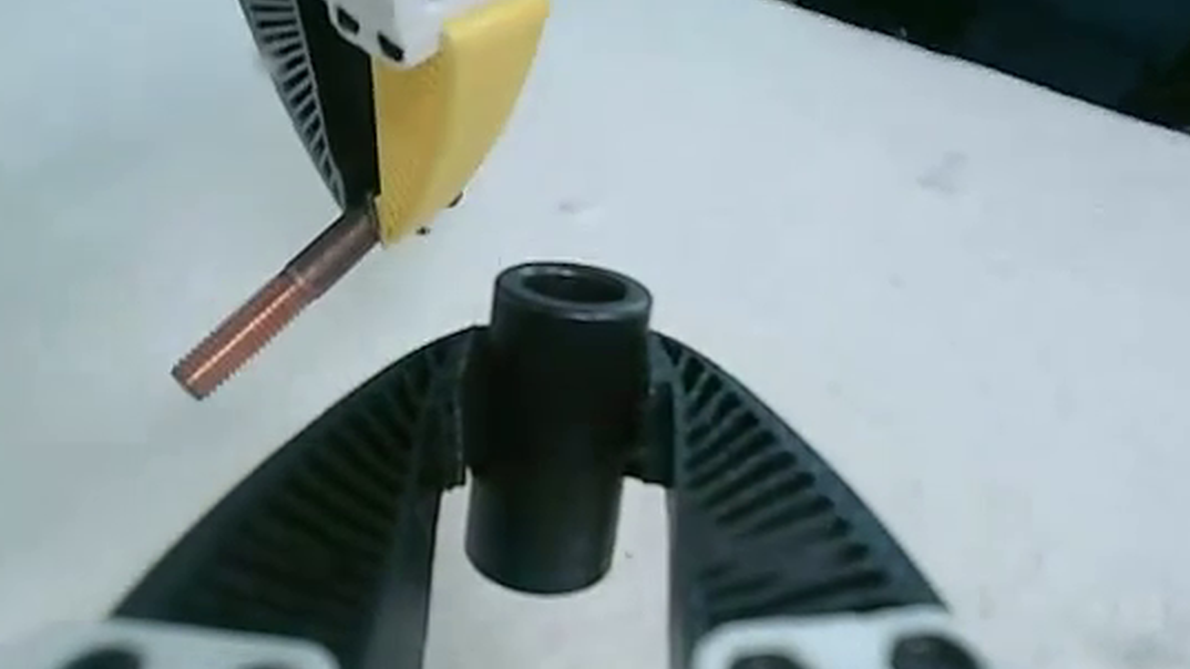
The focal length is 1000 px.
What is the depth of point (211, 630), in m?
0.079
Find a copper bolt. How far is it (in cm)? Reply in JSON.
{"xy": [353, 238], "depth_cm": 21.7}
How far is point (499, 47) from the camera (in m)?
0.178
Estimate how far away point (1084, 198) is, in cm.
37.2
